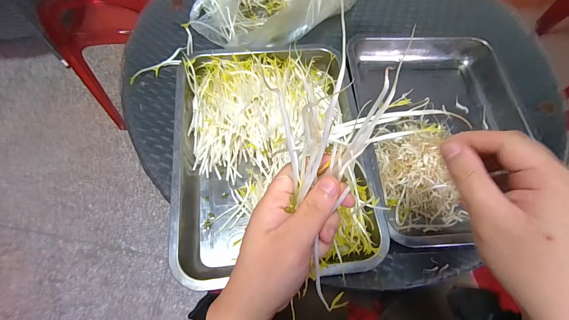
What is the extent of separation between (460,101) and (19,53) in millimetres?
1661

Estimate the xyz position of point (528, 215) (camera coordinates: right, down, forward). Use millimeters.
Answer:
(149, 34, 178)

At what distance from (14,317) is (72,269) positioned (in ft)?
0.62

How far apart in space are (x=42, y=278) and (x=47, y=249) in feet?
0.30

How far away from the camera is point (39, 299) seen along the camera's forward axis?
919 millimetres

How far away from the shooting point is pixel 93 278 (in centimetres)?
95.4

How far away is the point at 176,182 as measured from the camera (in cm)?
37.2

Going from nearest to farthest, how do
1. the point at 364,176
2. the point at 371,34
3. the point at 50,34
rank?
1. the point at 364,176
2. the point at 371,34
3. the point at 50,34

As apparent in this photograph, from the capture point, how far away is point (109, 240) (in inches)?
39.54

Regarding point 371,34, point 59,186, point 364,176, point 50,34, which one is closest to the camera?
point 364,176

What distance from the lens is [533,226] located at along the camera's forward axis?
0.17 m

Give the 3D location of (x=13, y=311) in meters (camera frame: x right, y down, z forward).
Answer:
(-0.835, 0.467, 0.898)

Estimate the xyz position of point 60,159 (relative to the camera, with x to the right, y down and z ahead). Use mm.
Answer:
(-846, -2, 1101)

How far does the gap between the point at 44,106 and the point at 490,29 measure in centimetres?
150.0

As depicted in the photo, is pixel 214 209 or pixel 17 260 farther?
pixel 17 260

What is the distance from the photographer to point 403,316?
1.568 feet

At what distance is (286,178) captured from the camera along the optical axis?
23.5 cm

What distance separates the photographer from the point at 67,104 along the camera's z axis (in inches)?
46.17

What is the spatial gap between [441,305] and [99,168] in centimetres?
114.4

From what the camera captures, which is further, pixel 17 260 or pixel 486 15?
pixel 17 260

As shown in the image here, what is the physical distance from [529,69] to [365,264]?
0.48 meters

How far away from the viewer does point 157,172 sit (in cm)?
42.5

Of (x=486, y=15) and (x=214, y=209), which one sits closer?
(x=214, y=209)
